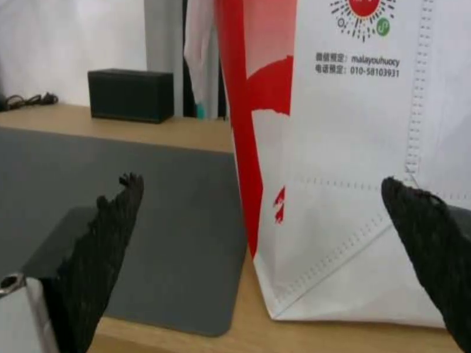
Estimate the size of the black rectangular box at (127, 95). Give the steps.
True size ≈ 22.7 cm
Edges: (89, 92), (173, 99)
Apparent size = sqrt((173 - 89)^2 + (99 - 92)^2) = 84 px
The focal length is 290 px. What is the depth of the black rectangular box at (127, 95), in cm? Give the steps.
Depth = focal length * true size / apparent size = 290 * 22.7 / 84 = 78.4 cm
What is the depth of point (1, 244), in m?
0.328
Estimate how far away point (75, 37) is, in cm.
88.6
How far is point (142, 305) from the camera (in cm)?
26.0
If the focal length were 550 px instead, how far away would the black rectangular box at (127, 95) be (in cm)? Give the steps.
Depth = focal length * true size / apparent size = 550 * 22.7 / 84 = 148.6 cm
